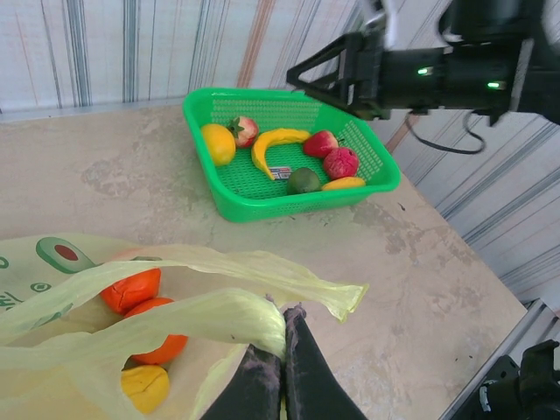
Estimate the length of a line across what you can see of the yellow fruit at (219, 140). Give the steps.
Actual size ≈ 7.4 cm
Endpoints: (213, 124), (228, 163)
Size in the image = sqrt((228 - 213)^2 + (163 - 124)^2) = 42 px
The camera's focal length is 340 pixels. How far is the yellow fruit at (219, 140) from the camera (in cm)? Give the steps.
Depth = focal length * actual size / size in the image = 340 * 7.4 / 42 = 59.9 cm
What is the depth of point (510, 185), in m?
0.703
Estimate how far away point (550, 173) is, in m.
0.646
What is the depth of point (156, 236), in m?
0.502
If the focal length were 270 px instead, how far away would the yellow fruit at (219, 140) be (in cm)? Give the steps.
Depth = focal length * actual size / size in the image = 270 * 7.4 / 42 = 47.6 cm
